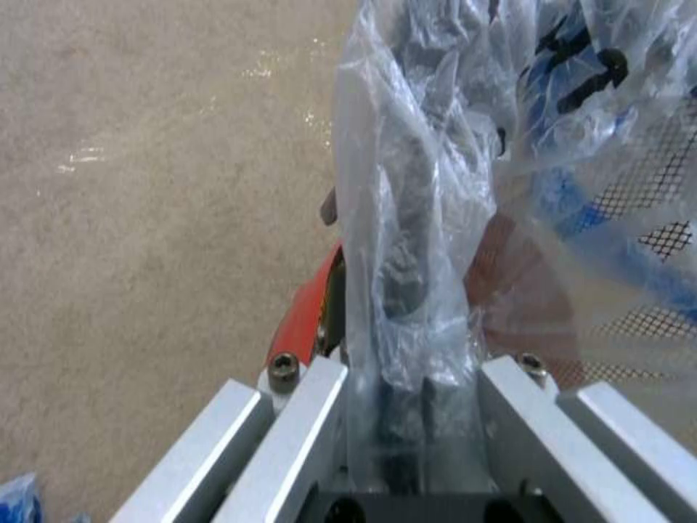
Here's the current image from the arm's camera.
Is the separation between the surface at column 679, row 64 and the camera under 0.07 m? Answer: No
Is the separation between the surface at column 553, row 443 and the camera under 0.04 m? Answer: No
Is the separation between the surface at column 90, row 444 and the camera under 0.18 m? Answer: No
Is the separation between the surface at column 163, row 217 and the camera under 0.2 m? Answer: No
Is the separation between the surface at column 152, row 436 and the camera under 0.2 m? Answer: No
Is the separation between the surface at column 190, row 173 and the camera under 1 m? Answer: Yes
